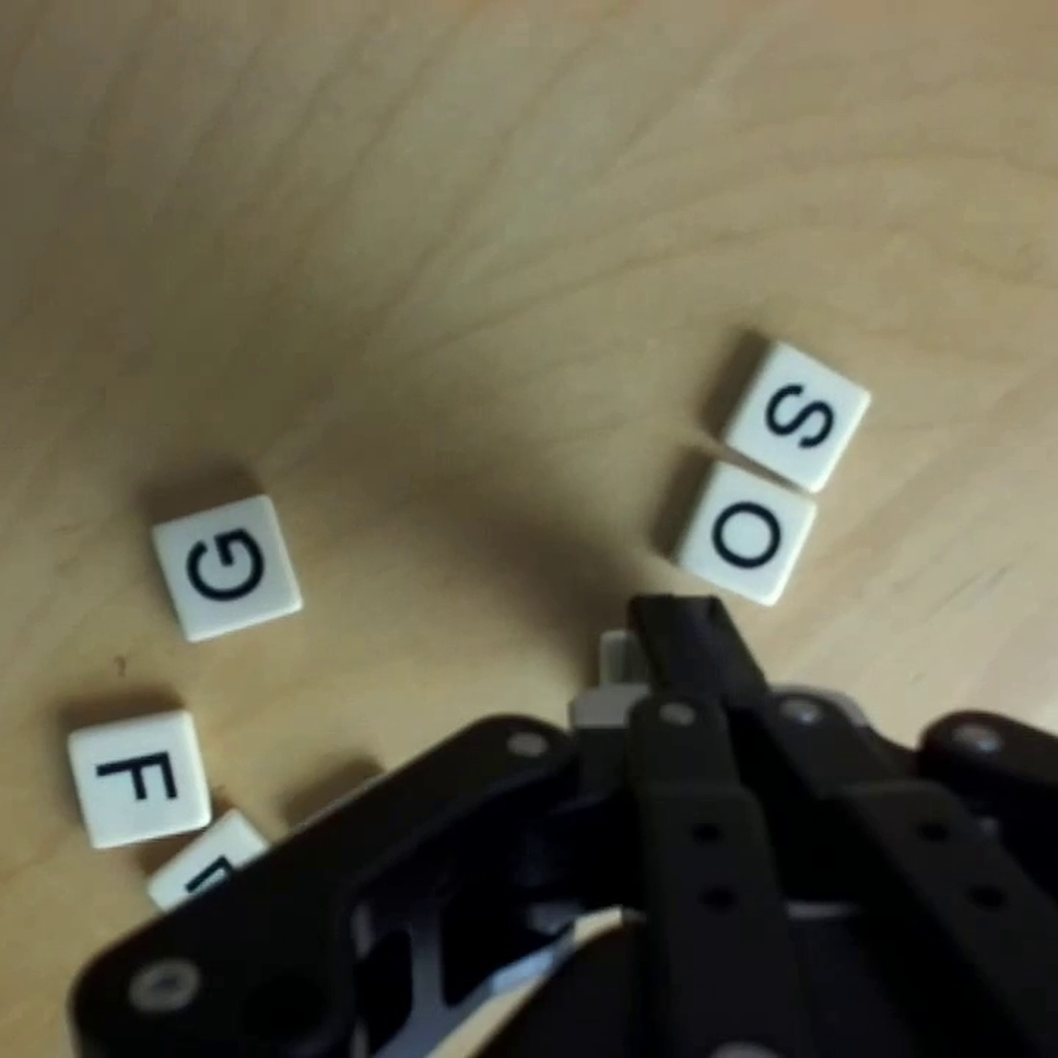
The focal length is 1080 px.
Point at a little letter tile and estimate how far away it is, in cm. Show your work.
Location: (228, 572)
Opposite edges: (167, 587), (287, 549)
Apparent size = √((287 − 167)² + (587 − 549)²) = 126 px
Actual size ≈ 1.9 cm
Depth = focal length × actual size / apparent size = 1080 × 1.9 / 126 = 16.3 cm
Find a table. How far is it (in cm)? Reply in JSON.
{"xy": [365, 221], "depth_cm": 16.5}
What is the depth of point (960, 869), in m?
0.093
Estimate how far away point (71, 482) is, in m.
0.165
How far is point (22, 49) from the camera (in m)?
0.158
